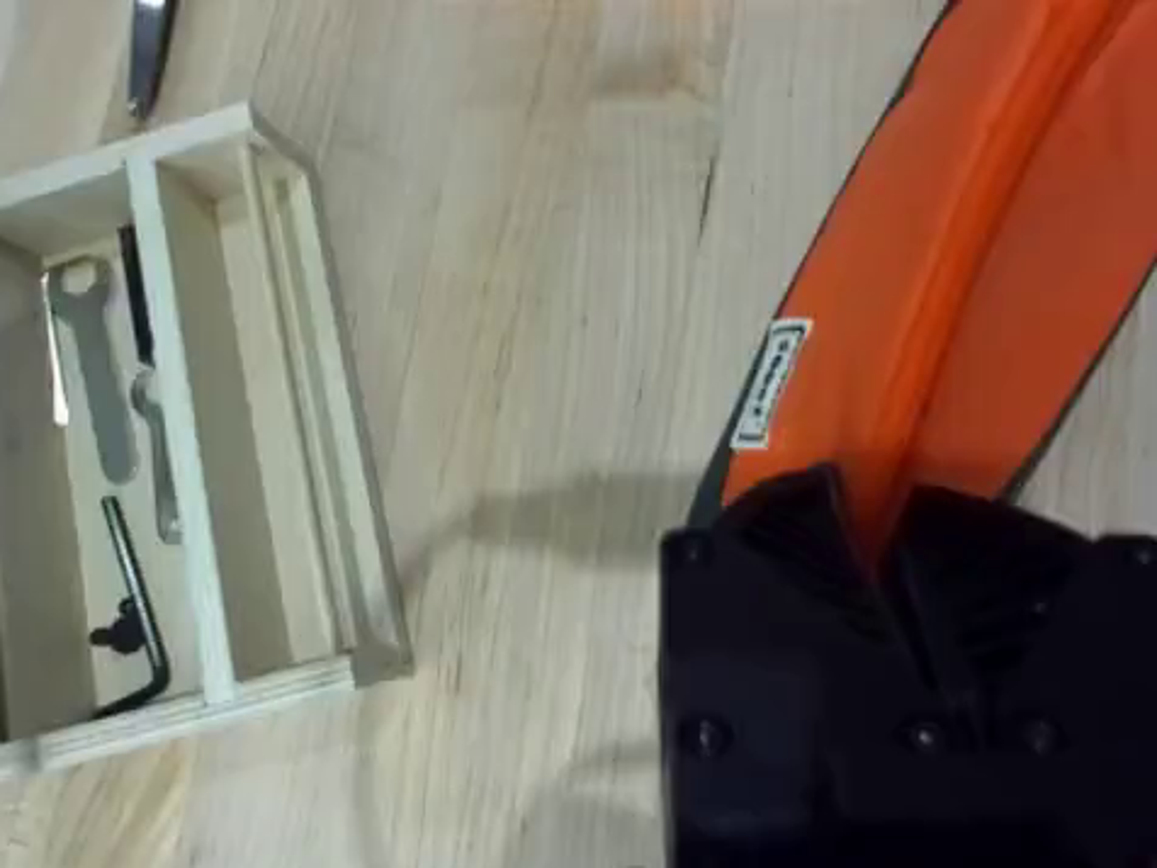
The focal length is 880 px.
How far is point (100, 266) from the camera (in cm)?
31.0
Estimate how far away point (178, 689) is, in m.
0.280
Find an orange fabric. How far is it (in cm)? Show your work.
Position in the image: (1026, 278)
Opposite edges: (854, 178), (1114, 321)
Apparent size = sqrt((1114 - 854)^2 + (321 - 178)^2) = 297 px
Actual size: about 7.9 cm
Distance = focal length * actual size / apparent size = 880 * 7.9 / 297 = 23.4 cm
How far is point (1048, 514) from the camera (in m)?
0.266
